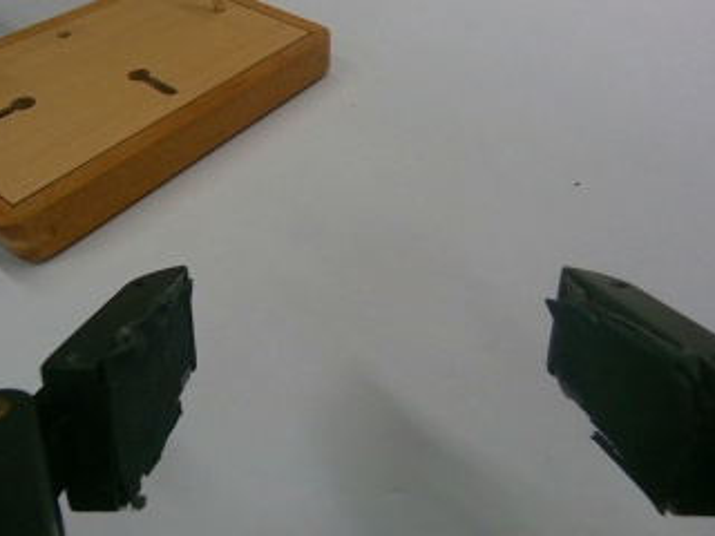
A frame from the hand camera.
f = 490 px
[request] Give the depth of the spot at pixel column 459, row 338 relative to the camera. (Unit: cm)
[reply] around 16.0 centimetres
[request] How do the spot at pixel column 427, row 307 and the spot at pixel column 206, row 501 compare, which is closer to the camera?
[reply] the spot at pixel column 206, row 501
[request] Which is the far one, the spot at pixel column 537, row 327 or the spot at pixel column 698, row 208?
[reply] the spot at pixel column 698, row 208
